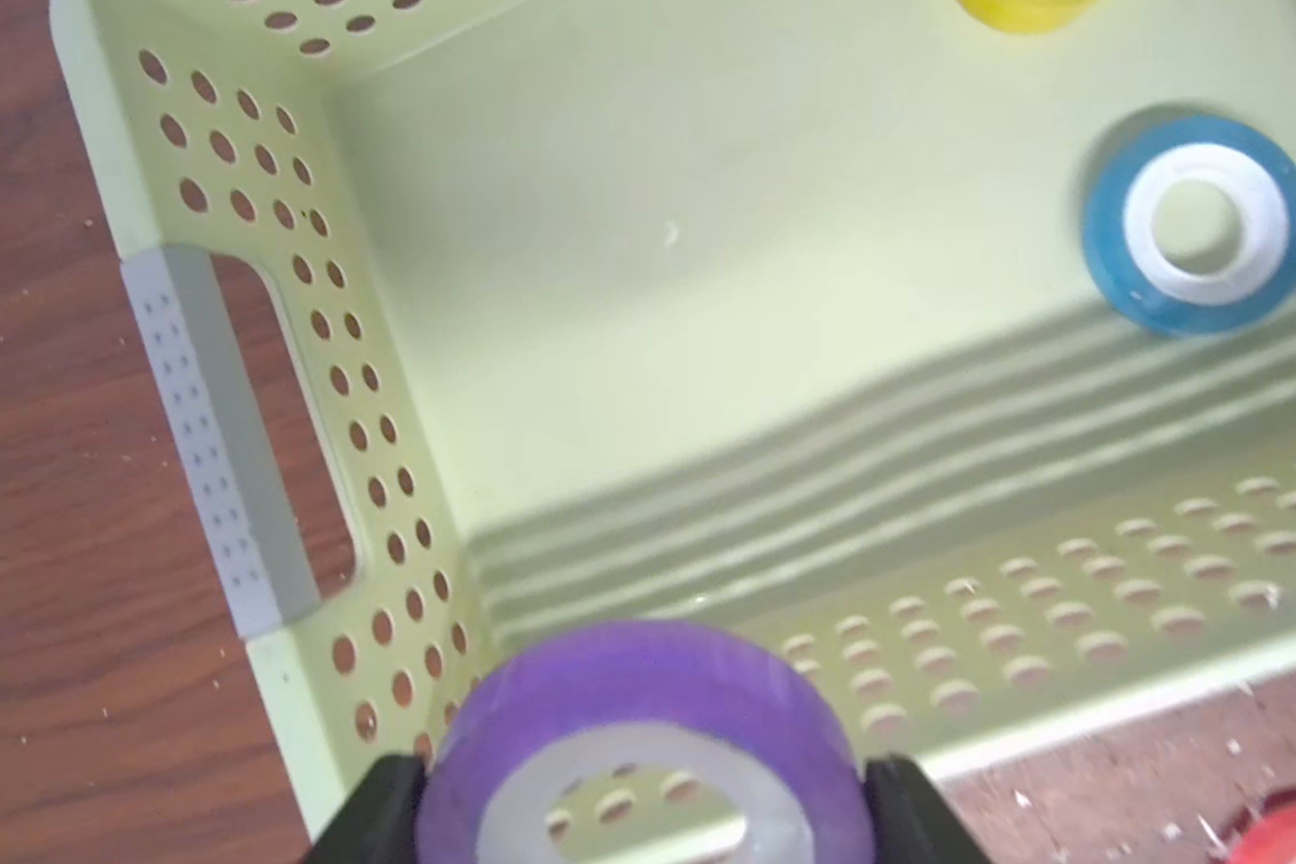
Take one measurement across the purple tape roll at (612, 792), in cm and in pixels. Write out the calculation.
True size ~ 4.7 cm
Endpoints: (424, 792), (861, 792)
Size in the image = 861 - 424 = 437 px
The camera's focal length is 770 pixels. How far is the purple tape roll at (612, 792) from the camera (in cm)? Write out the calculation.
Depth = focal length * true size / size in the image = 770 * 4.7 / 437 = 8.3 cm
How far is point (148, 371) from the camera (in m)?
0.26
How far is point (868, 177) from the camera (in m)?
0.23
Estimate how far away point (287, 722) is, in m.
0.16
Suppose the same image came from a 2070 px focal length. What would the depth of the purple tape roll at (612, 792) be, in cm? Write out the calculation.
Depth = focal length * true size / size in the image = 2070 * 4.7 / 437 = 22.3 cm
